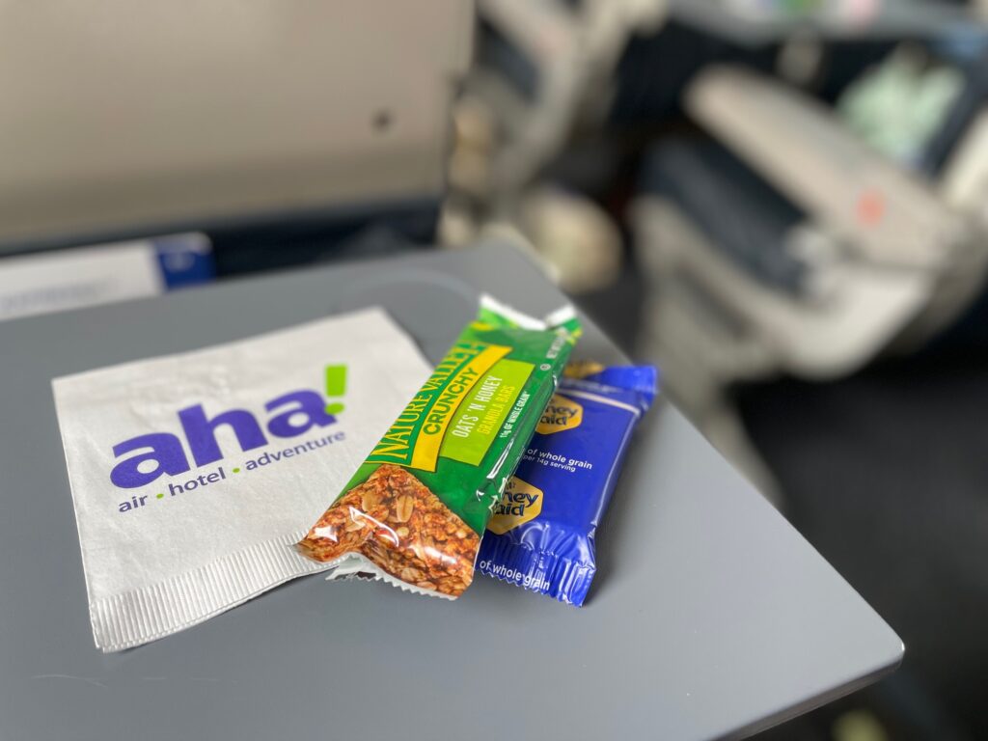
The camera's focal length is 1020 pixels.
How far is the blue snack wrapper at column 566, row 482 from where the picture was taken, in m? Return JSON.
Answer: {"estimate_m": 0.35}
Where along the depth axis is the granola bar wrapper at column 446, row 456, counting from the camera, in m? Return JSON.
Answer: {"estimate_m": 0.34}
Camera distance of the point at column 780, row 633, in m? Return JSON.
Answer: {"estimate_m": 0.33}
